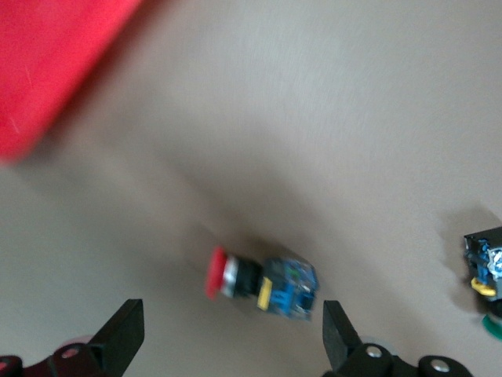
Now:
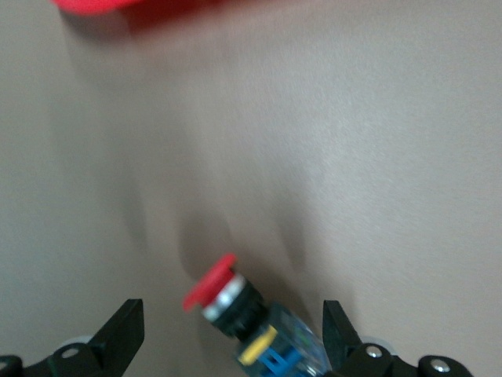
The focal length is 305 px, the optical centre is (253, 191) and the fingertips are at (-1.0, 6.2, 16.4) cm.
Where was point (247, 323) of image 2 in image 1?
[252, 284]
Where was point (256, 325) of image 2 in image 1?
[257, 282]
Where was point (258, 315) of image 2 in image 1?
[255, 275]
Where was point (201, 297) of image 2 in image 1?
[214, 284]
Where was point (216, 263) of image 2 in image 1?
[210, 258]
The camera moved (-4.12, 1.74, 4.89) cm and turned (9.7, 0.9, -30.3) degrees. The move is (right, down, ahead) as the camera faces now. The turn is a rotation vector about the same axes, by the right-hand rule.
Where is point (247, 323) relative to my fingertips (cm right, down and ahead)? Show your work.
Match in image 1: (252, 284)
Lens distortion: small
With the camera's turn undone = (252, 284) rotated by (-9.7, -0.9, 30.3) degrees = (183, 326)
Disparity in x = 183 - 247 = -64 px
Pixels from centre = 183 - 253 = -70 px
Depth = (focal length × move right - pixels from centre × move ahead) / disparity = (305 × (-4.12) - (-70) × 4.89) / (-64) = (-1256.6 - (-342.3)) / (-64) = -914.3 / (-64) = 14.3 cm
Right of the camera = (x - centre x) × depth / focal length = (247 - 253) × 14.3 / 305 = -0.3 cm
Down from the camera = (y - centre y) × depth / focal length = (323 - 191) × 14.3 / 305 = 6.2 cm
Offset = (right, down, depth) - fingertips = (-0.3, 6.2, 14.3) - (-1.0, 6.2, 16.4) = (0.7, 0.0, -2.1) cm
Would the fingertips close on that exact spot? yes
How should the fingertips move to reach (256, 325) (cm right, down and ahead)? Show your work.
Match in image 1: (257, 282)
Lens distortion: small
With the camera's turn undone = (257, 282) rotated by (-9.7, -0.9, 30.3) degrees = (189, 327)
Disparity in x = 189 - 256 = -67 px
Pixels from centre = 189 - 253 = -64 px
Depth = (focal length × move right - pixels from centre × move ahead) / disparity = (305 × (-4.12) - (-64) × 4.89) / (-67) = (-1256.6 - (-312.96)) / (-67) = -943.64 / (-67) = 14.1 cm
Right of the camera = (x - centre x) × depth / focal length = (256 - 253) × 14.1 / 305 = 0.1 cm
Down from the camera = (y - centre y) × depth / focal length = (325 - 191) × 14.1 / 305 = 6.2 cm
Offset = (right, down, depth) - fingertips = (0.1, 6.2, 14.1) - (-1.0, 6.2, 16.4) = (1.1, 0.0, -2.3) cm
Would the fingertips close on that exact spot? yes
